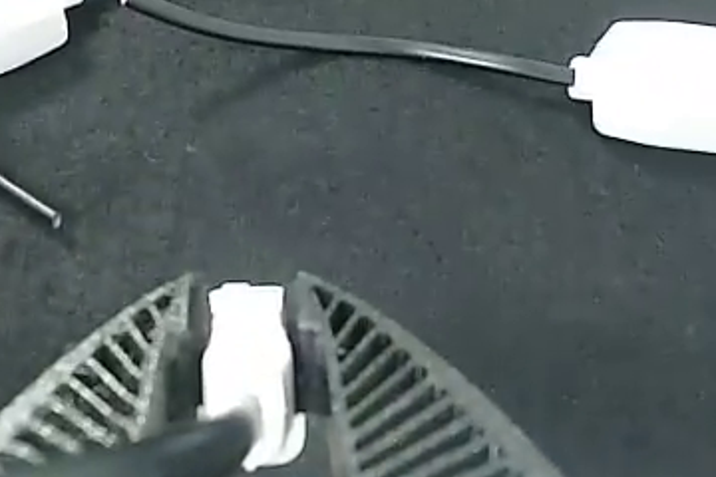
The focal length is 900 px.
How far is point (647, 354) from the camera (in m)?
0.22
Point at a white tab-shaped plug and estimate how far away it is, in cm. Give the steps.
Location: (687, 86)
Edges: (678, 147), (693, 25)
Size in pixels = √((693 − 678)² + (147 − 25)²) = 123 px
Physical size ≈ 3.2 cm
Depth = focal length × physical size ÷ size in pixels = 900 × 3.2 ÷ 123 = 23.4 cm
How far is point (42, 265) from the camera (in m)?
0.22
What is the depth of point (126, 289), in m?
0.22
